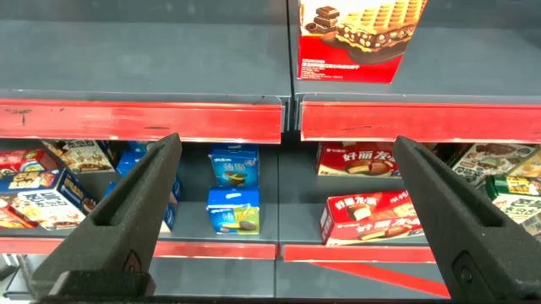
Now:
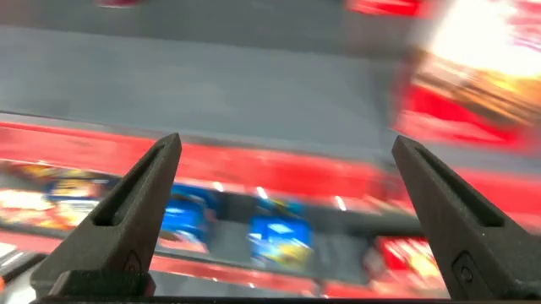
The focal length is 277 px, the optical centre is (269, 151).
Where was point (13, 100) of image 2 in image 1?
out of view
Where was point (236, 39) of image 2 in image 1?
[180, 22]
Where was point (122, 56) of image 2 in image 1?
[74, 42]
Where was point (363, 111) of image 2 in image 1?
[289, 71]
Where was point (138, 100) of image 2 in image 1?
[89, 77]
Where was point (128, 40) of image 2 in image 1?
[79, 29]
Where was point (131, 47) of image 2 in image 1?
[82, 35]
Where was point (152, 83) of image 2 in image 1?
[102, 63]
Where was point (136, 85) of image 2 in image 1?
[87, 66]
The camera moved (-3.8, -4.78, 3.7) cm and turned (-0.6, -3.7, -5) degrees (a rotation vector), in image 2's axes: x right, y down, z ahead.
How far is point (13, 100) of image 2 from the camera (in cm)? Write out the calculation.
In image 1: out of view, so can't triangulate
Estimated depth ≈ 26.5 cm
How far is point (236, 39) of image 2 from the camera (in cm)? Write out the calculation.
In image 1: (180, 22)
Lens distortion: small
Corrected for the turn = (180, 22) rotated by (0.6, 3.7, 5) degrees = (210, 14)
Parallax in x = 210 - 236 = -26 px
Pixels from centre = 210 - 269 = -59 px
Depth = (focal length · move right - pixels from centre · move ahead) / parallax = (277 · (-3.8) - (-59) · 3.7) / (-26) = (-1052.6 - (-218.3)) / (-26) = -834.3 / (-26) = 32.1 cm
